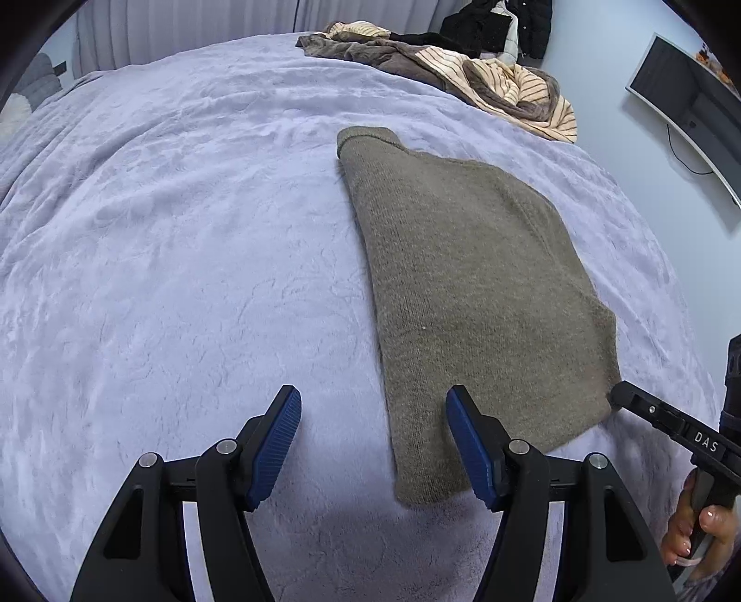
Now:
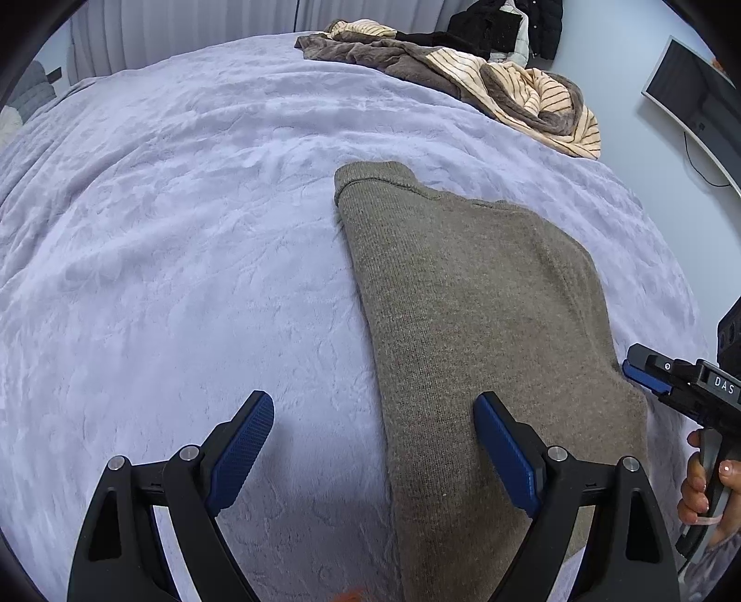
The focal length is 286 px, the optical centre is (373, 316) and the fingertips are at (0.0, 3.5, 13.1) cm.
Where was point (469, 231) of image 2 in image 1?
[442, 177]
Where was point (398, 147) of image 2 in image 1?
[387, 122]
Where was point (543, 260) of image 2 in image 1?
[505, 198]
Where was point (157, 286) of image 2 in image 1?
[185, 218]
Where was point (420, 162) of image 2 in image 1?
[405, 134]
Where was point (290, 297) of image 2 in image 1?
[299, 219]
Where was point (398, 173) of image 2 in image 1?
[387, 134]
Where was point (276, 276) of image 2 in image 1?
[288, 206]
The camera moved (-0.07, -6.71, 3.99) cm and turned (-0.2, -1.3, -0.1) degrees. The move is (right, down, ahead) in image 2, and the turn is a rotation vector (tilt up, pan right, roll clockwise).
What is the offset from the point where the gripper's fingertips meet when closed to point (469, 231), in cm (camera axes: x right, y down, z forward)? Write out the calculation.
In image 1: (442, 177)
Lens distortion: too large to triangulate
Depth ~ 18.8 cm
Right of the camera ~ 6.8 cm
Down from the camera ~ -6.0 cm
From the fingertips = (right, down, depth) - fingertips = (6.8, -6.0, 18.8) - (0.0, 3.5, 13.1) = (6.8, -9.5, 5.7) cm
Between the fingers? no
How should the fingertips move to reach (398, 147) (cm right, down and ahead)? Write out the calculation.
In image 1: (387, 122)
Lens distortion: too large to triangulate
Depth ~ 25.7 cm
Right of the camera ~ 2.6 cm
Down from the camera ~ -17.4 cm
From the fingertips = (right, down, depth) - fingertips = (2.6, -17.4, 25.7) - (0.0, 3.5, 13.1) = (2.6, -20.9, 12.6) cm
Between the fingers? no
